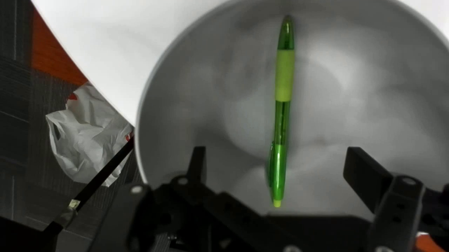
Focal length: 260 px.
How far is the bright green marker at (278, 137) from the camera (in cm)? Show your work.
Real size ≈ 13.5 cm
Endpoints: (273, 206), (288, 17)
Size in pixels = √((288 - 273)² + (206 - 17)²) = 190 px
Distance = focal length · real size / size in pixels = 260 · 13.5 / 190 = 18.5 cm
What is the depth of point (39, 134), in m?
1.129
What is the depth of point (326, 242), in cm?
8.3
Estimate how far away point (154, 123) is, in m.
0.140
